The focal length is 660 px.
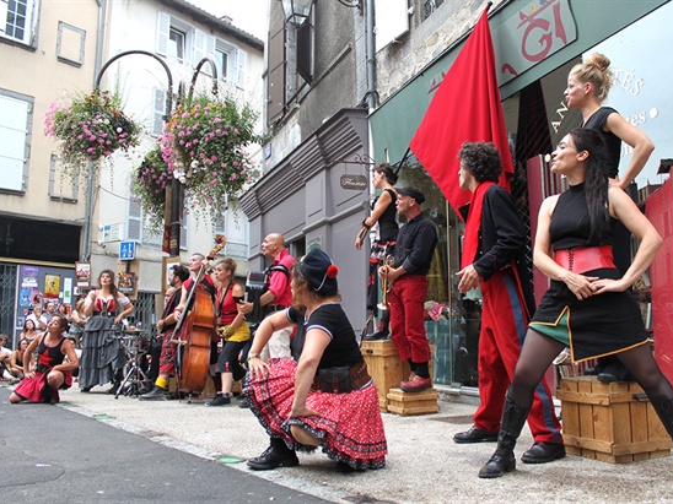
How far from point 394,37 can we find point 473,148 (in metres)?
5.30

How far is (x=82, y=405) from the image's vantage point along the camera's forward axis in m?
7.58

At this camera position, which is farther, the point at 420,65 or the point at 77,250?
the point at 77,250

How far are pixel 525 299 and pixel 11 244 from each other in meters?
19.9

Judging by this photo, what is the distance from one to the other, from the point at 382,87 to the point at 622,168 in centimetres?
497

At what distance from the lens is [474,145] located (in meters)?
4.36

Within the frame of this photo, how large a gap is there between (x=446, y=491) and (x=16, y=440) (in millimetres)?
3475

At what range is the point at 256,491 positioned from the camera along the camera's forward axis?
10.5 ft

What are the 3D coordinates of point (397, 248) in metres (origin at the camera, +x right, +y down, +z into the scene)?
(0.54, -0.03, 5.83)

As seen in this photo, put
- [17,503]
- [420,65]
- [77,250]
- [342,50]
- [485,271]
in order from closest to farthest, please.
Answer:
[17,503] < [485,271] < [420,65] < [342,50] < [77,250]

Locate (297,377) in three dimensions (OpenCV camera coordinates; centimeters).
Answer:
(-20, 64, 337)

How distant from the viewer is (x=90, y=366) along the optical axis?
926 centimetres

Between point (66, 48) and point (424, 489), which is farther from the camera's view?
point (66, 48)

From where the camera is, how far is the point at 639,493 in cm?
297

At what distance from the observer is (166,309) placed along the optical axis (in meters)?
8.51

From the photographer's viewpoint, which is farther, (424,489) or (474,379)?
(474,379)

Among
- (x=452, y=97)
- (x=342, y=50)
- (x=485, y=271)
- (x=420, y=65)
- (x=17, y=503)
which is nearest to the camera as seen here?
(x=17, y=503)

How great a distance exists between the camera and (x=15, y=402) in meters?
7.88

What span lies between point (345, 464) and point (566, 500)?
118 cm

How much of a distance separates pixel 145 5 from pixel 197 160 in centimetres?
1784

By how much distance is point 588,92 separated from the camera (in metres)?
4.07

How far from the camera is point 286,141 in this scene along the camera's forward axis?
46.1 ft

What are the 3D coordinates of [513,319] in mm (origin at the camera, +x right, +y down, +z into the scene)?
(1054, 401, 3895)
